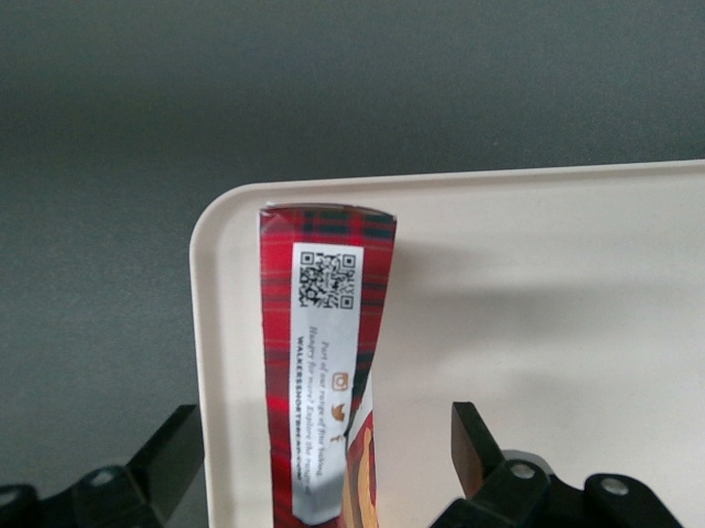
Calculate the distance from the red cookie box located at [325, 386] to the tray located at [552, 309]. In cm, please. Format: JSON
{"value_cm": 16.5}
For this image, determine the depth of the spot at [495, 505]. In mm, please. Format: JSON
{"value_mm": 88}
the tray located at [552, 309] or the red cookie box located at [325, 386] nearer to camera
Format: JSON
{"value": "red cookie box"}
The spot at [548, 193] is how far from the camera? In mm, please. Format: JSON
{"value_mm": 228}
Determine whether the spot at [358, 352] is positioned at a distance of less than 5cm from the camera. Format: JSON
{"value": false}
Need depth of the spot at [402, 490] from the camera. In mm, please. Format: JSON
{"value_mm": 223}
